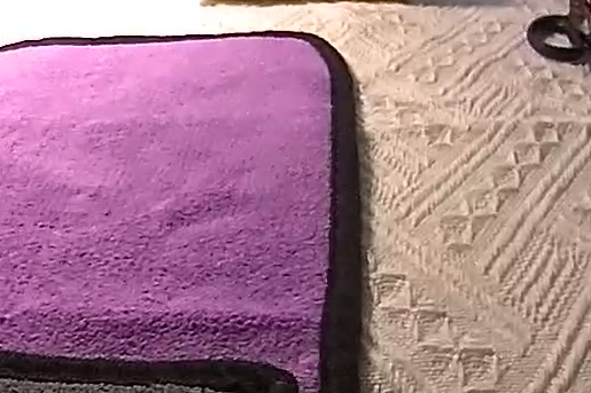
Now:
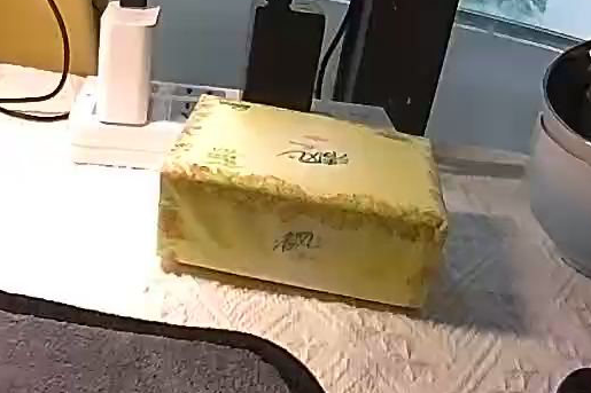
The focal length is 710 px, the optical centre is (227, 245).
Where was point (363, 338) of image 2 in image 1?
[361, 15]
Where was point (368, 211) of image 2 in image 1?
out of view
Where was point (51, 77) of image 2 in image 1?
out of view
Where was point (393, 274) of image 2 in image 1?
out of view
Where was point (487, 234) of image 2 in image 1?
out of view
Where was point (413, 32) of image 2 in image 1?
out of view
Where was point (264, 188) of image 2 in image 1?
out of view
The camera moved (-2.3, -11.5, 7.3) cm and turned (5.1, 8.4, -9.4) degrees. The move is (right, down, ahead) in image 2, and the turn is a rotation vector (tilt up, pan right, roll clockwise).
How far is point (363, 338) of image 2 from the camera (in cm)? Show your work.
Same point in image 1: (361, 15)
Lens distortion: too large to triangulate
Estimated depth ≈ 28.6 cm
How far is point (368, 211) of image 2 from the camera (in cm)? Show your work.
Same point in image 1: out of view, so can't triangulate
Estimated depth ≈ 28.0 cm
